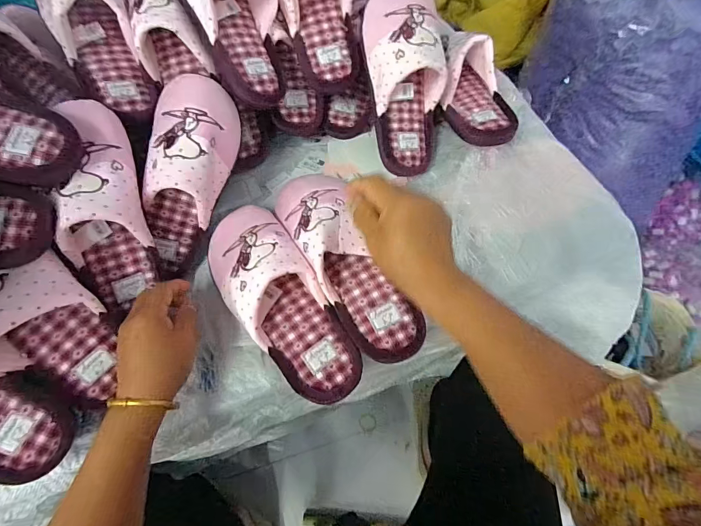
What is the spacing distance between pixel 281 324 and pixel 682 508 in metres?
0.330

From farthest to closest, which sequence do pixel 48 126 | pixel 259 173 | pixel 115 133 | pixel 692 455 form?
1. pixel 259 173
2. pixel 115 133
3. pixel 48 126
4. pixel 692 455

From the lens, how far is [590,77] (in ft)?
2.710

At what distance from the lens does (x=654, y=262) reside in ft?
3.105

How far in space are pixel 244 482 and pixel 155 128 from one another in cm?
74.8

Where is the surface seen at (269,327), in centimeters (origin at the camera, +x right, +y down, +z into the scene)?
(-9.4, 7.2, 40.8)

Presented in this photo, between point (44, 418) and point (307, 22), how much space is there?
1.795ft

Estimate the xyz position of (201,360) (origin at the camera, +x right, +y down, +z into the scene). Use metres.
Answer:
(-0.172, 0.110, 0.407)

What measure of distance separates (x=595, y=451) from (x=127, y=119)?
55.2 cm

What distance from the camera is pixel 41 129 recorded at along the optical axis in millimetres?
330

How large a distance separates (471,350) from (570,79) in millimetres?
842

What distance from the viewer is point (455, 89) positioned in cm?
53.9

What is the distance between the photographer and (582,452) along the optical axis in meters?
0.275

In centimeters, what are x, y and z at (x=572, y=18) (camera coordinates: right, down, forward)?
(48.4, -54.1, 81.6)

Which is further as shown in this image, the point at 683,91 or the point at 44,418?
the point at 683,91

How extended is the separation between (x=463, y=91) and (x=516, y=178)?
16.2 cm

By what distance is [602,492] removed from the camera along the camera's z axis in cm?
26.7

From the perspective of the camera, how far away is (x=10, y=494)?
348 mm

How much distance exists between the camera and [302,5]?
46.9 cm

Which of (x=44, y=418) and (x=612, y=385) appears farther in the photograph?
(x=44, y=418)

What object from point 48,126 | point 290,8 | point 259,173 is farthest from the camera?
point 259,173

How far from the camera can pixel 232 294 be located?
1.299ft

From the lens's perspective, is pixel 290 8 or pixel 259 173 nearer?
pixel 290 8
